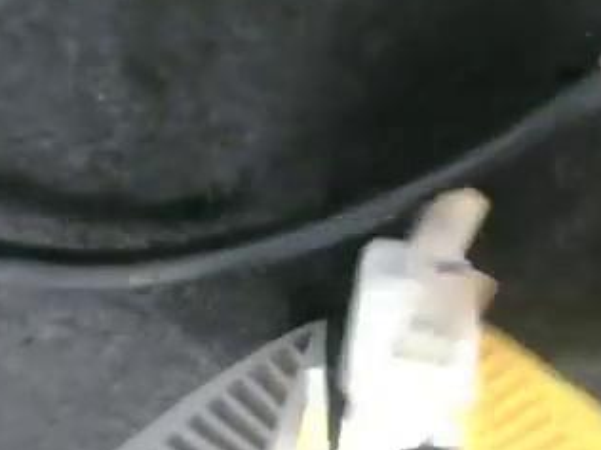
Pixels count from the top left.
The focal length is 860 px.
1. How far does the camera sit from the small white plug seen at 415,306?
10.4 centimeters or so.
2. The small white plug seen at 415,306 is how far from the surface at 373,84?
Around 2.7 centimeters, point to point.
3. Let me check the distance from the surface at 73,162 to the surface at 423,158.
Close to 4.0 centimeters.
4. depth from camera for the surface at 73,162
The camera is 10.1 centimeters from the surface at 73,162.
